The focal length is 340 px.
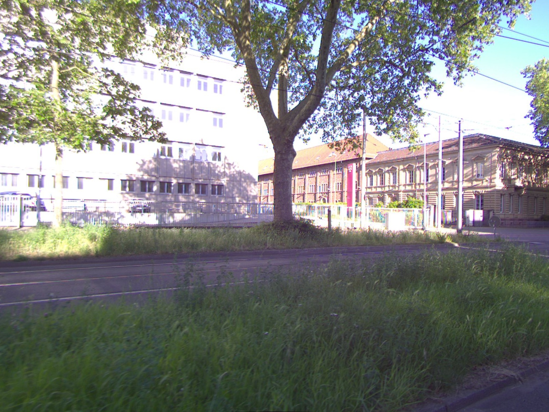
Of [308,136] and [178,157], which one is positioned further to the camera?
[178,157]

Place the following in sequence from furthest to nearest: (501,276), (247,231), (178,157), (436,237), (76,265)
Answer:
1. (178,157)
2. (436,237)
3. (247,231)
4. (76,265)
5. (501,276)

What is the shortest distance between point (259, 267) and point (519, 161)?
2025 inches

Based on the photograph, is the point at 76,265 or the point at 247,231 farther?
the point at 247,231

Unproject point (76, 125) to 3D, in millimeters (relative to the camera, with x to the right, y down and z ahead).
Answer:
(-6813, -2653, 11684)

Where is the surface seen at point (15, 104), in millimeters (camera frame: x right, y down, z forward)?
(-9609, -3610, 12609)

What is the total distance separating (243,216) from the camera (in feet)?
102

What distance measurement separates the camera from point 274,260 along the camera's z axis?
389 inches

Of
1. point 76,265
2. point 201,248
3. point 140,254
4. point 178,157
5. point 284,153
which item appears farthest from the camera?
point 178,157

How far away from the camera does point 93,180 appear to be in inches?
1594

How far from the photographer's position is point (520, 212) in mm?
46471

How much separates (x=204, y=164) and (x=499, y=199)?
131 feet

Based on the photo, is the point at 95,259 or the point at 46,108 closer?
the point at 95,259

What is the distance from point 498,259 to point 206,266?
21.0ft

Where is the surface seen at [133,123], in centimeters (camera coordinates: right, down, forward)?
(-612, -345, 1473)

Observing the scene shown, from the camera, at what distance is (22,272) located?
7456mm

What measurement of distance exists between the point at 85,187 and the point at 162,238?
3491cm

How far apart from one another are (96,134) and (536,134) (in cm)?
4960

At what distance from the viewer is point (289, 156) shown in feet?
48.6

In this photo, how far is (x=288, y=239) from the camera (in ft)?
41.6

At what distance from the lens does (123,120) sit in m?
14.5

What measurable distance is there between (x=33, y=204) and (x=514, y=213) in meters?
55.1

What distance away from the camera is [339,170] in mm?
69666
